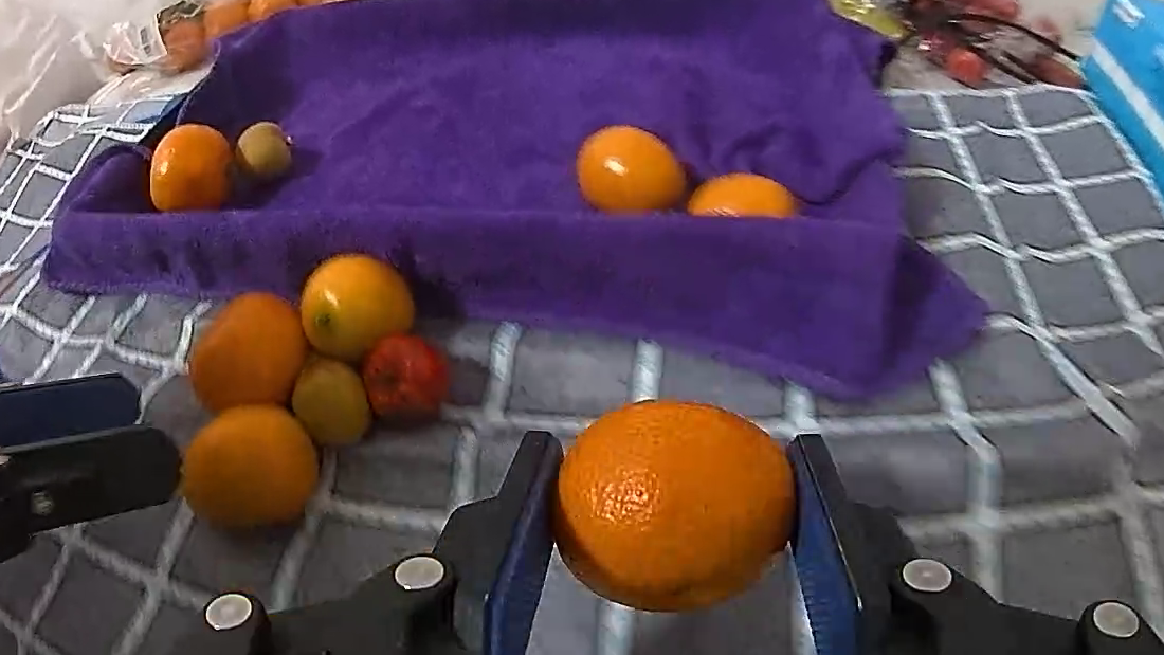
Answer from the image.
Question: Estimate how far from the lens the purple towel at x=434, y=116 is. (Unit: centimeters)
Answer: 28.1cm, roughly.

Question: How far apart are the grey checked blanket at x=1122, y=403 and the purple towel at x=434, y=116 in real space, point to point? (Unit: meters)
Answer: approx 0.291m

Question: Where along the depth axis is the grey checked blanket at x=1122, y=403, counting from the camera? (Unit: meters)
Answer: Close to 0.146m.

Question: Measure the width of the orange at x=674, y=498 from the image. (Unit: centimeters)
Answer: Probably around 3.8cm.

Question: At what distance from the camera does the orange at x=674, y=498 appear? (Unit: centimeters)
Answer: I'd say 9.4cm.

